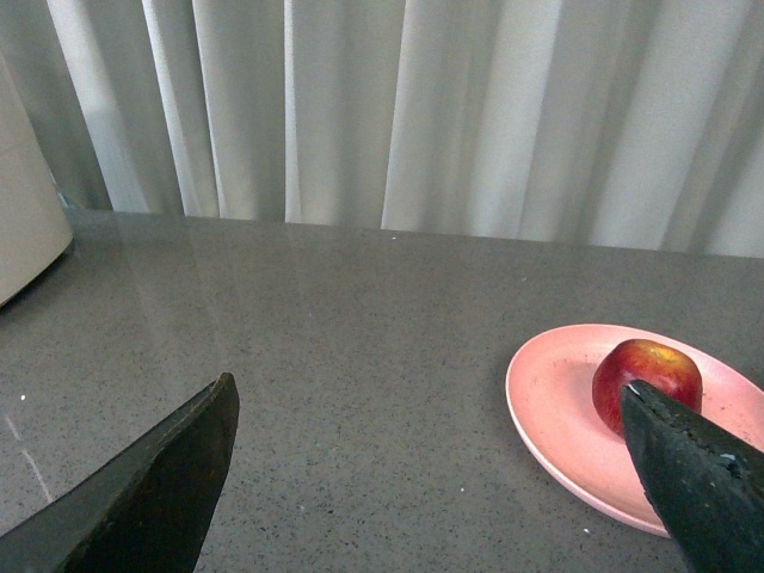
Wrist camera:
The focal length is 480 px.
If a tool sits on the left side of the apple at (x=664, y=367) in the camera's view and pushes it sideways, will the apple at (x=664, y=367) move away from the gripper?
Yes.
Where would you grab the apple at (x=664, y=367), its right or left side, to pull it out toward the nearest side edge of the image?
Right.
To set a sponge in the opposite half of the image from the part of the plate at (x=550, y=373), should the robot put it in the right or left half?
Left.
